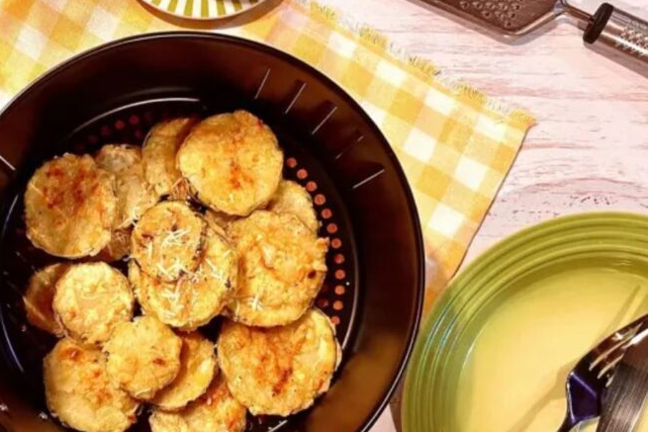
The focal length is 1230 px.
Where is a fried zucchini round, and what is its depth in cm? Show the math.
Position in the image: (279, 363)
Opposite edges: (224, 373), (340, 352)
Size in pixels = √((340 − 224)² + (373 − 352)²) = 118 px
Real size ≈ 5.8 cm
Depth = focal length × real size / size in pixels = 1230 × 5.8 / 118 = 60.5 cm
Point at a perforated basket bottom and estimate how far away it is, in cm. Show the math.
Position in the image: (36, 259)
Opposite edges: (0, 306), (347, 220)
Size in pixels = √((347 − 0)² + (306 − 220)²) = 357 px
Real size ≈ 18.3 cm
Depth = focal length × real size / size in pixels = 1230 × 18.3 / 357 = 63.1 cm
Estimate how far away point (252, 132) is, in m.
0.603
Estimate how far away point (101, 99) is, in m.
0.626
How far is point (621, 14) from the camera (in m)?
0.617
